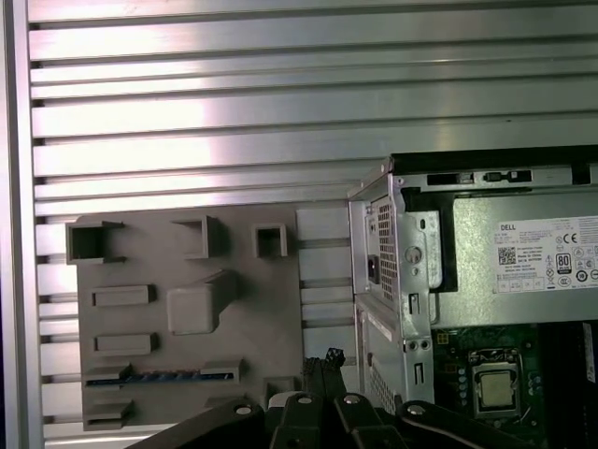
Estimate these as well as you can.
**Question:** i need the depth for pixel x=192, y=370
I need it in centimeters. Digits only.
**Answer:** 35.7

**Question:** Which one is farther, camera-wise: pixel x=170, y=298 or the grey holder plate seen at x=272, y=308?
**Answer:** grey holder plate seen at x=272, y=308

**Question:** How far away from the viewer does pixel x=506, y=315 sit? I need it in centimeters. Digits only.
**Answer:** 21.6

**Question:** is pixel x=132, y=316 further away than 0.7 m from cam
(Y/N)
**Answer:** N

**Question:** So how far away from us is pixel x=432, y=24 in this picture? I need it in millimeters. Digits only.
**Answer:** 383

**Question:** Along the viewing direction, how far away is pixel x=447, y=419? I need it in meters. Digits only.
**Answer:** 0.102

